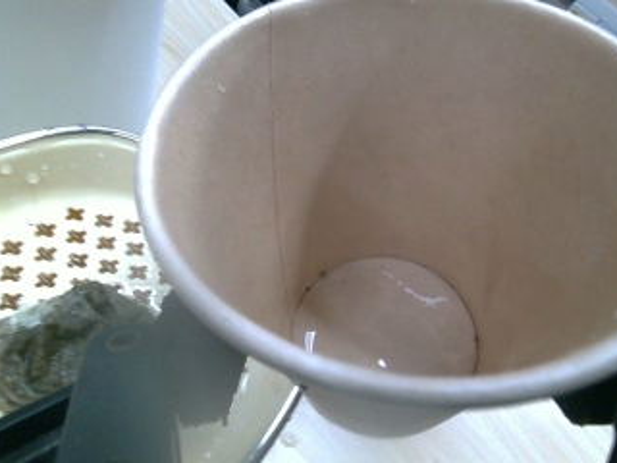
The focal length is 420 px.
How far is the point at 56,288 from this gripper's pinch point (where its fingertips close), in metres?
0.123

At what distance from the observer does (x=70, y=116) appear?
10.51 inches

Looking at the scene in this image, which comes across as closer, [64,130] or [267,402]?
[267,402]

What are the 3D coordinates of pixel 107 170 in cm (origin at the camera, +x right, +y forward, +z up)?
(-8.4, 18.2, 2.6)

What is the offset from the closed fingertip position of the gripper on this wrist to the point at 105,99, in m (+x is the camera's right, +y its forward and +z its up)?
(-0.144, 0.160, 0.089)

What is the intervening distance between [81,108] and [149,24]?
67 mm

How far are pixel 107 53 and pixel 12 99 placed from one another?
0.055 meters

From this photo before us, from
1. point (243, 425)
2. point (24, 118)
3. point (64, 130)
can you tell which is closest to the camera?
point (243, 425)

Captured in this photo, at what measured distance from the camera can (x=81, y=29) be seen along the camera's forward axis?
0.227 metres

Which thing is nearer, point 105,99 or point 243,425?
point 243,425

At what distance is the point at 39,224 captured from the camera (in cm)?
17.3

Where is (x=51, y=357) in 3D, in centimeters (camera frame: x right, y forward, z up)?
(-8.4, 14.3, -4.1)

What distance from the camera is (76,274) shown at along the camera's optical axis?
0.548 feet

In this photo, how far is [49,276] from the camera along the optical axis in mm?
164

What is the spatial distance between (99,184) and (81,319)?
2.50 inches

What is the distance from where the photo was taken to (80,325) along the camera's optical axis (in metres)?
0.146

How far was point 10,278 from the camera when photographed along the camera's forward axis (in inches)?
6.30

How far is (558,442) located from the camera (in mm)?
314

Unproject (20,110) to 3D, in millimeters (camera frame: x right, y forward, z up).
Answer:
(-161, 247, 68)

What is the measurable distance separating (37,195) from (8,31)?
9.6 centimetres

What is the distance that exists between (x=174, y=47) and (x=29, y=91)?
229mm

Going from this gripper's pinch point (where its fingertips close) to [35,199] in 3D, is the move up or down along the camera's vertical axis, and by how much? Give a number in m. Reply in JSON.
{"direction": "up", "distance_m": 0.019}

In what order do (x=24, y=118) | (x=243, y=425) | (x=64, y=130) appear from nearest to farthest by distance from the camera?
(x=243, y=425) < (x=64, y=130) < (x=24, y=118)

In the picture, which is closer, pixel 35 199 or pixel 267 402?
pixel 267 402

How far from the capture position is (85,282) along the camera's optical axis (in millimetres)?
155
